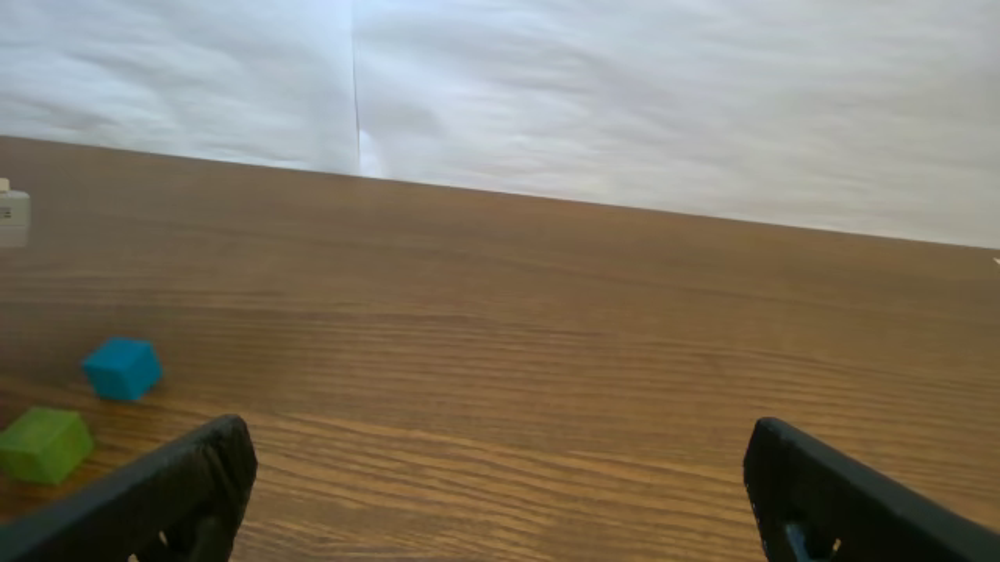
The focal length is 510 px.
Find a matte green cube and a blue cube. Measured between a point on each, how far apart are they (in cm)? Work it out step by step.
Matte green cube: at (47, 444), depth ≈ 25.5 cm
Blue cube: at (122, 369), depth ≈ 30.5 cm
Gap across the image ≈ 2.9 cm
Depth gap = 30.5 - 25.5 = 5.0 cm
Distance = √(gap across the image² + depth gap²) = √(2.9² + 5.0²) = 5.8 cm
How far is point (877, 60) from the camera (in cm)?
51.8
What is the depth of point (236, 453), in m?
0.095
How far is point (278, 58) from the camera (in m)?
0.580
